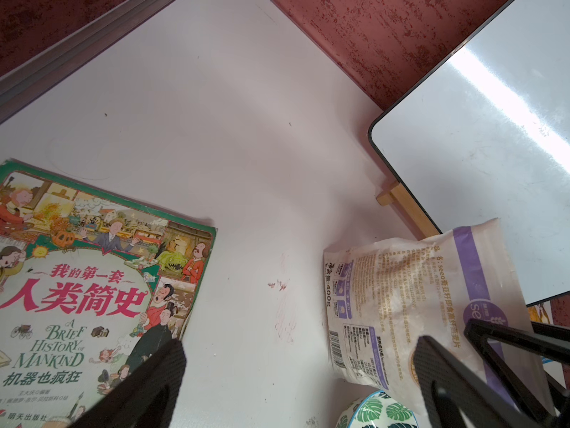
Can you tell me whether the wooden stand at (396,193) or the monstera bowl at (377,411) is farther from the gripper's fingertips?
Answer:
The wooden stand.
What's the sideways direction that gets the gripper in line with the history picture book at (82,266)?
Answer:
Left.
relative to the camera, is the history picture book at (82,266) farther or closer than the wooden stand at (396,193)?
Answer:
Closer.
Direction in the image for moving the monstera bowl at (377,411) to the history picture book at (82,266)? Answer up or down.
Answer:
Up.
